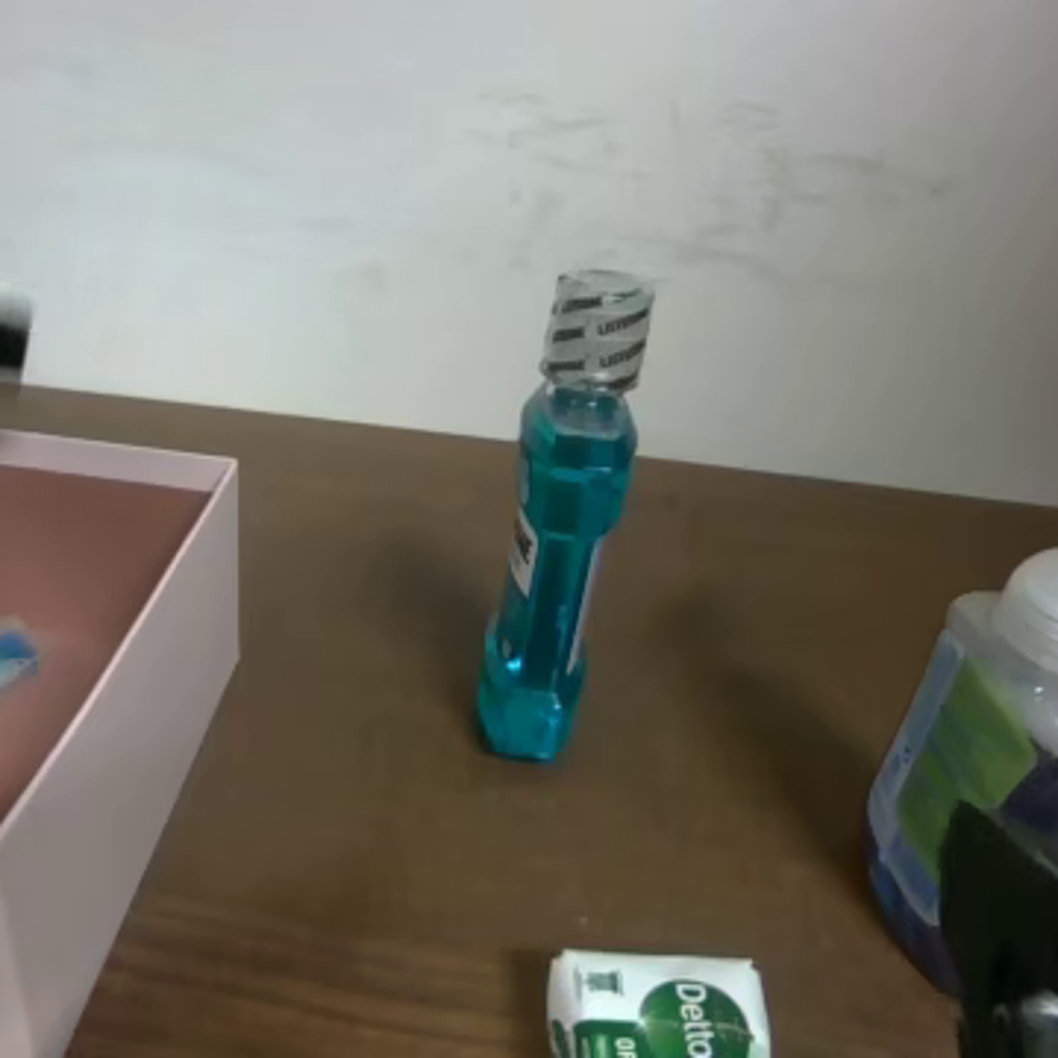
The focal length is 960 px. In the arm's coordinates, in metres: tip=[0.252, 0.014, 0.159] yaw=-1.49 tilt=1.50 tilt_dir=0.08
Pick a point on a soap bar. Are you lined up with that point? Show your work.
Soap bar: pixel (633, 1003)
Spot straight below the gripper: below the image
Error right in the image ~ 0.069 m
Error up in the image ~ 0.088 m
Image right, in the arm's axes = (cos(yaw), sin(yaw)) = (cos(-1.49), sin(-1.49)) = (0.081, -0.997)
Image up, in the arm's axes = (-sin(yaw), cos(yaw)) = (0.997, 0.081)
Move = error right * image right + error up * image up = 0.069 * (0.081, -0.997) + 0.088 * (0.997, 0.081) = (0.093, -0.062) m
Target = tip + move = (0.252, 0.014) + (0.093, -0.062) = (0.345, -0.048) m
Distance to move = sqrt(0.093**2 + (-0.062)**2) = 0.112 m
Lined up (within 0.02 m)? 0.112 >= 0.02, so no
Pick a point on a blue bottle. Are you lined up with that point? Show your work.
Blue bottle: pixel (574, 421)
Spot straight below the gripper: below the image
Error right in the image ~ 0.054 m
Error up in the image ~ 0.213 m
Image right, in the arm's axes = (cos(yaw), sin(yaw)) = (cos(-1.49), sin(-1.49)) = (0.081, -0.997)
Image up, in the arm's axes = (-sin(yaw), cos(yaw)) = (0.997, 0.081)
Move = error right * image right + error up * image up = 0.054 * (0.081, -0.997) + 0.213 * (0.997, 0.081) = (0.217, -0.037) m
Target = tip + move = (0.252, 0.014) + (0.217, -0.037) = (0.469, -0.023) m
Distance to move = sqrt(0.217**2 + (-0.037)**2) = 0.220 m
Lined up (within 0.02 m)? 0.220 >= 0.02, so no
